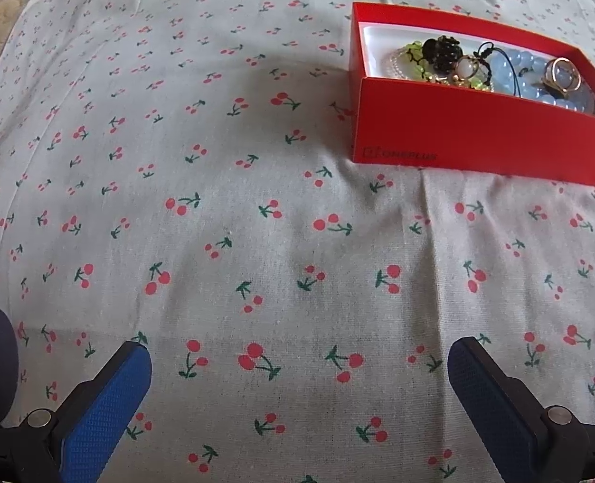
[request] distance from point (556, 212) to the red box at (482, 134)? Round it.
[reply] 7 centimetres.
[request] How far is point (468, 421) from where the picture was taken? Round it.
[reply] 12 centimetres.
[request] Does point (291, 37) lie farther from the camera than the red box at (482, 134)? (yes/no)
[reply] Yes.
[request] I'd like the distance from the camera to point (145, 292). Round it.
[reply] 16 centimetres.
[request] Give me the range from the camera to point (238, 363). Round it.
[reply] 14 centimetres.
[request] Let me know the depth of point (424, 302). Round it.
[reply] 15 centimetres.
